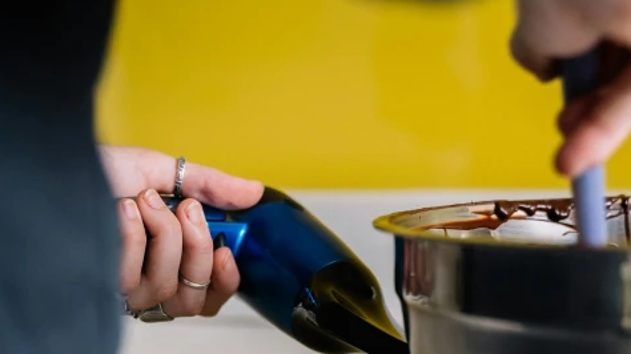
Input: depth of the purple silicone spatula
Tell me briefly.
Output: Roughly 77.8 cm.
